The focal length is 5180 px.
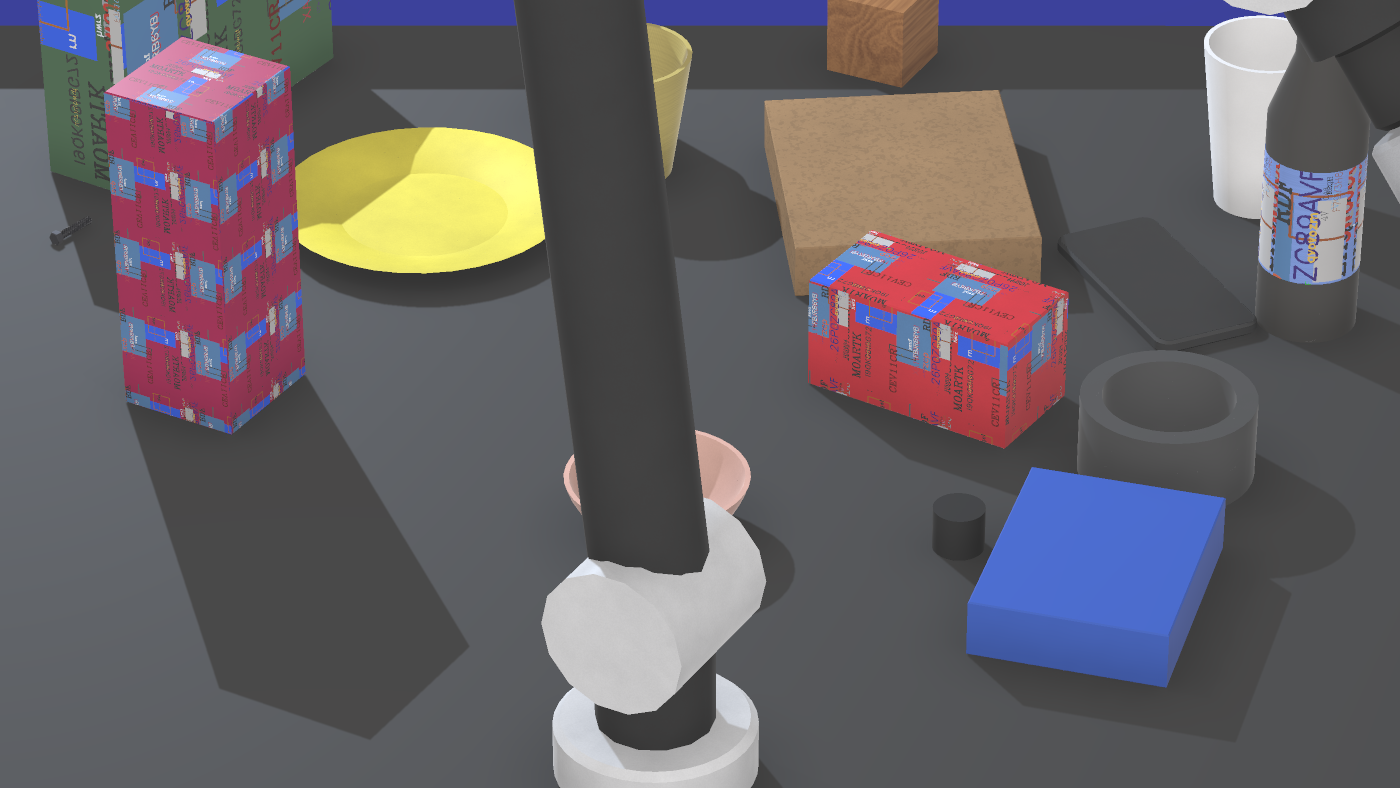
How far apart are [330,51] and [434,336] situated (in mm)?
358

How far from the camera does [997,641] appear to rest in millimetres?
2779

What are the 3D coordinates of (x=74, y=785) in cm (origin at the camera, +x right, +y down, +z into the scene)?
(-32.5, 20.3, 269.0)

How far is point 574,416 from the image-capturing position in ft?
8.450

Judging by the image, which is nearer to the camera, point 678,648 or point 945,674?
point 678,648

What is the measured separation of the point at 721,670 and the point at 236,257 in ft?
1.271

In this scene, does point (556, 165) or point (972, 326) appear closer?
point (556, 165)

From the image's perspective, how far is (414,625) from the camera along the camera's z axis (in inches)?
110.81

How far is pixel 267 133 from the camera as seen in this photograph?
2927 millimetres

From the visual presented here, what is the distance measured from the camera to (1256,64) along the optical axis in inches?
125.90

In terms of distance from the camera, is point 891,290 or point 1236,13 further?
point 1236,13

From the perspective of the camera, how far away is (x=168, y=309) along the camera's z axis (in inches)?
116.46

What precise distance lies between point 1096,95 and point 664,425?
0.834 meters

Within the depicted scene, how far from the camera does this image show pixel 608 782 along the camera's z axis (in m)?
2.645

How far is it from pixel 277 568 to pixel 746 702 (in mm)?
316

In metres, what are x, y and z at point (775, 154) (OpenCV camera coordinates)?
(0.047, -0.148, 3.194)

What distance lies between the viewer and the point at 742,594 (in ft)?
8.661

